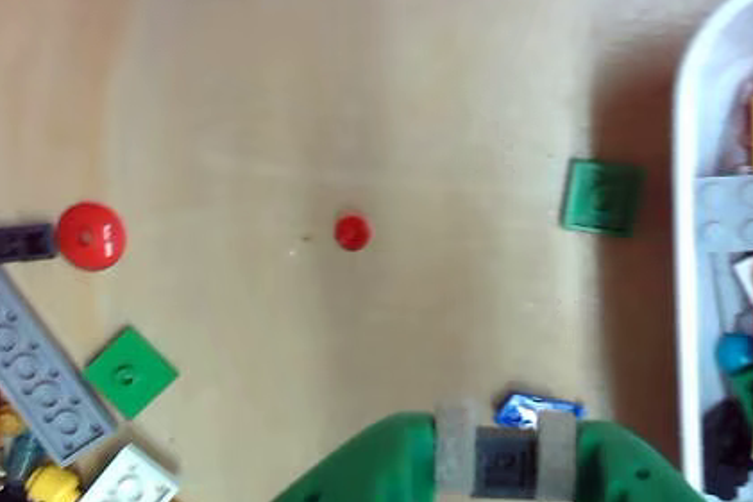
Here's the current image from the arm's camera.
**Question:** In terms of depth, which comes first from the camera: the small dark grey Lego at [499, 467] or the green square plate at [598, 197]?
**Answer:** The small dark grey Lego is nearer.

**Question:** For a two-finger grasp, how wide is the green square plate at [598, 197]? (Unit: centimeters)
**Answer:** Around 2 cm, I'd say.

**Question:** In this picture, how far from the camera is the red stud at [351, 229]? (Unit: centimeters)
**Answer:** I'd estimate 16 cm.

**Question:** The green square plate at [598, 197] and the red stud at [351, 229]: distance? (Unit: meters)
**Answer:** Best guess: 0.06 m.

